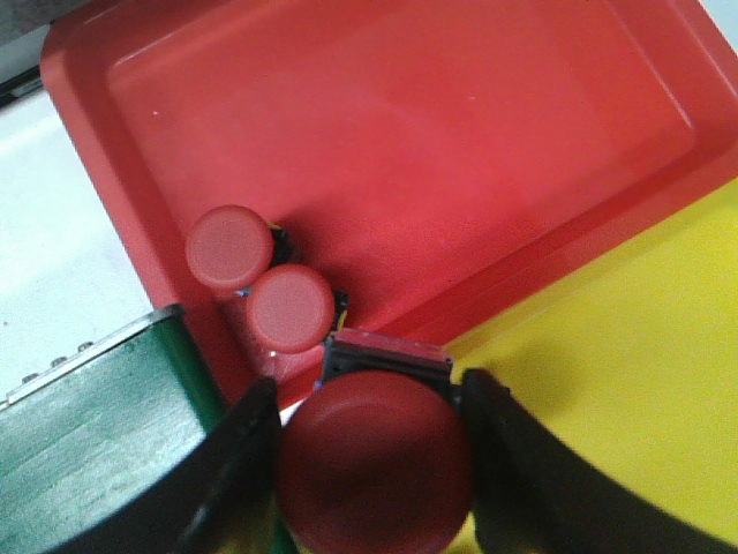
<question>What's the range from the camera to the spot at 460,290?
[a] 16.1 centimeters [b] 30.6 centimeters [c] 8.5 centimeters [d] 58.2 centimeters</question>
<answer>b</answer>
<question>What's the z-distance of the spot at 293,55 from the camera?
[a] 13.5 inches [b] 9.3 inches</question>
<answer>a</answer>
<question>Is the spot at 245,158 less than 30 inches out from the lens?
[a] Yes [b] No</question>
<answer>a</answer>
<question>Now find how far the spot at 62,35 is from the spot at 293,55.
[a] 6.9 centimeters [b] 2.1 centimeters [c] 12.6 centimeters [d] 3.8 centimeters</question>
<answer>c</answer>
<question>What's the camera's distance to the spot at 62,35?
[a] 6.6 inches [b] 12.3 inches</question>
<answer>b</answer>
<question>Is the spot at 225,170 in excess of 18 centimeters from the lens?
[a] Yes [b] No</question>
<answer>a</answer>
